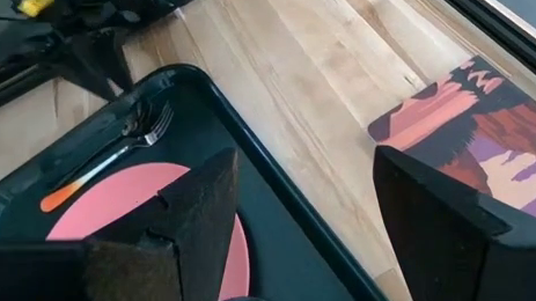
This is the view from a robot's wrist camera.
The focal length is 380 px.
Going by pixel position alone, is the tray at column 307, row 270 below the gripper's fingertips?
Yes.
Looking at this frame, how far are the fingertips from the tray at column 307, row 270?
About 282 millimetres straight-line.
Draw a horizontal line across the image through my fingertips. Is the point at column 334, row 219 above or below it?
In the image, the point at column 334, row 219 is below the fingertips.
